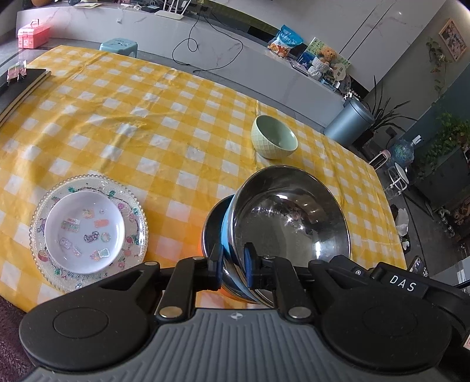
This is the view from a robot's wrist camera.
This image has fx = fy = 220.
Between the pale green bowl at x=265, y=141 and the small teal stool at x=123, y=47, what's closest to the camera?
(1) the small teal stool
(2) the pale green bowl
(2)
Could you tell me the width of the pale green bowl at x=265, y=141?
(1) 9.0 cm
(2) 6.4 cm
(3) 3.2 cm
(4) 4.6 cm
(1)
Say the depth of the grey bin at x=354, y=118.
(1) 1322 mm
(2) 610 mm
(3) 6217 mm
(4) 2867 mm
(1)
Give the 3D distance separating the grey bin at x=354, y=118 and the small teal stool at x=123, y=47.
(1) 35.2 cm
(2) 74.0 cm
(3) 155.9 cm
(3)
